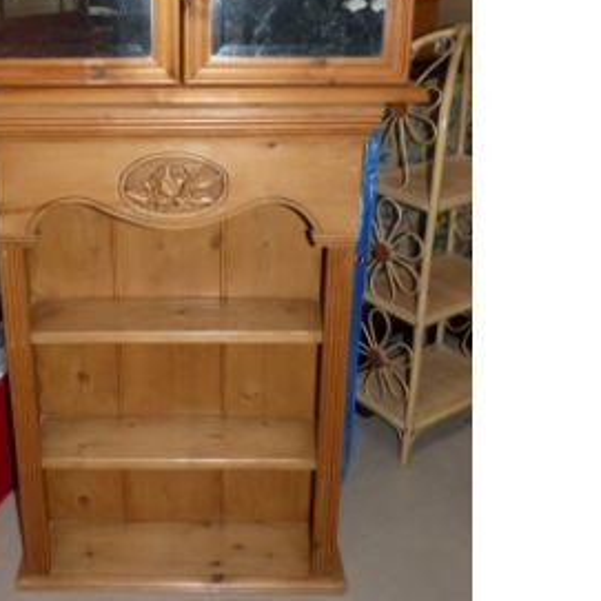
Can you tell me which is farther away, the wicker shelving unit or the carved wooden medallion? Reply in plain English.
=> The wicker shelving unit is further.
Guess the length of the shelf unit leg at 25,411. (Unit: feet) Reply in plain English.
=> Maybe 1.9 ft.
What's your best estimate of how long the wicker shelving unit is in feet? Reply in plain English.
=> About 3.0 ft.
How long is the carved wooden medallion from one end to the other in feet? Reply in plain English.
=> Maybe 0.6 ft.
